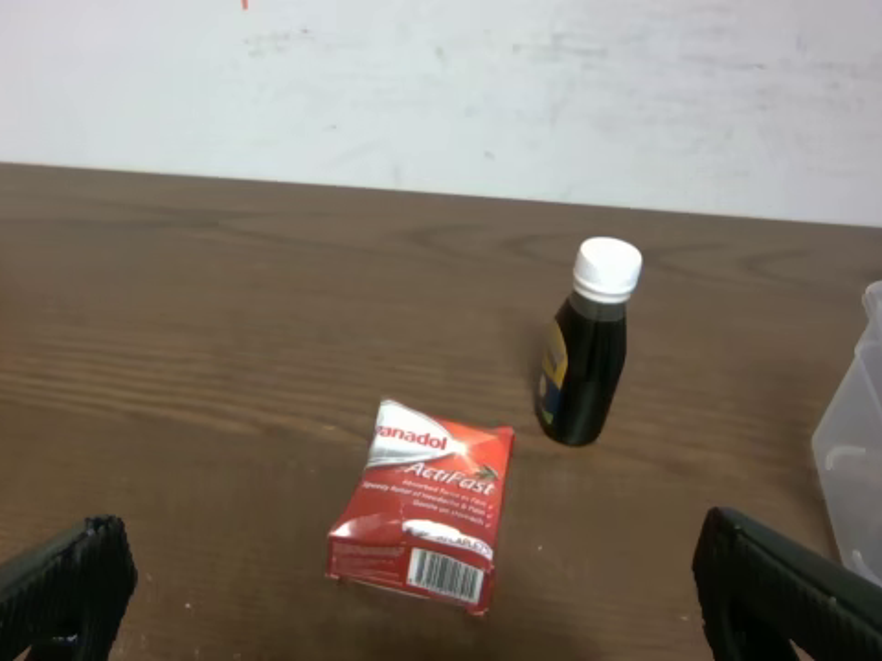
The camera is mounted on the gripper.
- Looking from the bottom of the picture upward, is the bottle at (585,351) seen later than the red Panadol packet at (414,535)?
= yes
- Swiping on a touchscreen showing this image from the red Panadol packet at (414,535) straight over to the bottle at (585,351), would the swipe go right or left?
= right
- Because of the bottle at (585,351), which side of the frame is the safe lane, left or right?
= left
